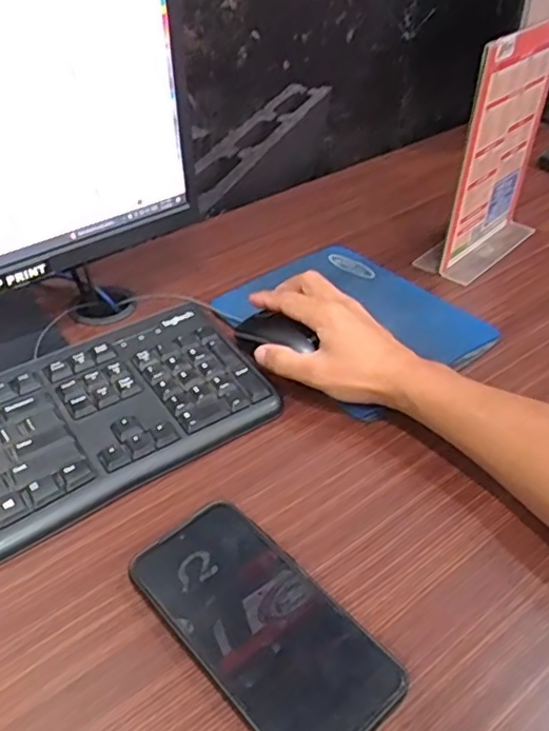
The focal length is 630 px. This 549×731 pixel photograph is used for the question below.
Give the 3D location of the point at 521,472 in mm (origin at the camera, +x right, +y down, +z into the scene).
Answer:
(158, 69, 407)

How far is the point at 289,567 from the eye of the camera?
37.7 centimetres

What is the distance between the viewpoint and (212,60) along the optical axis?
0.692 m

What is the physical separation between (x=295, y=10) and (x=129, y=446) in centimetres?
54.8

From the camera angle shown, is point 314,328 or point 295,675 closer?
point 295,675

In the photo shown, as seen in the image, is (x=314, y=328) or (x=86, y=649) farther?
(x=314, y=328)

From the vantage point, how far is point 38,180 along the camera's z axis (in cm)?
48.9

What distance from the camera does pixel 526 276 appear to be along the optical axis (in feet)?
2.265

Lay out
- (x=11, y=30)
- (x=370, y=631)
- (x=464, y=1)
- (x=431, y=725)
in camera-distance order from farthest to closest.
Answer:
(x=464, y=1) → (x=11, y=30) → (x=370, y=631) → (x=431, y=725)

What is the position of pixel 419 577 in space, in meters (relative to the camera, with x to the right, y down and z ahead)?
(0.090, 0.131, 0.388)

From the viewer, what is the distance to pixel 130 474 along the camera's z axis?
431mm

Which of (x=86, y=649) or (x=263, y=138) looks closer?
(x=86, y=649)

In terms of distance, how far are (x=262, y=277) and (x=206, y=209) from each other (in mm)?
148

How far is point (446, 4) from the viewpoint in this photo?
2.915ft

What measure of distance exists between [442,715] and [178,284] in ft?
1.627

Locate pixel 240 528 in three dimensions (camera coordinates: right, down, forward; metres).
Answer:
(-0.022, 0.104, 0.399)

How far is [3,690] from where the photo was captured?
33.1 centimetres

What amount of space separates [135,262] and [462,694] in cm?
51.1

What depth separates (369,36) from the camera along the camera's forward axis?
820 millimetres

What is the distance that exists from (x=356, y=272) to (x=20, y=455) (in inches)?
14.75

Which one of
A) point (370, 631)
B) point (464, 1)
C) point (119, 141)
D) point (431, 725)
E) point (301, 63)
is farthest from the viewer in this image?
point (464, 1)

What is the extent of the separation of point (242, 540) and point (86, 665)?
0.113 m

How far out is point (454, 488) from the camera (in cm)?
44.4
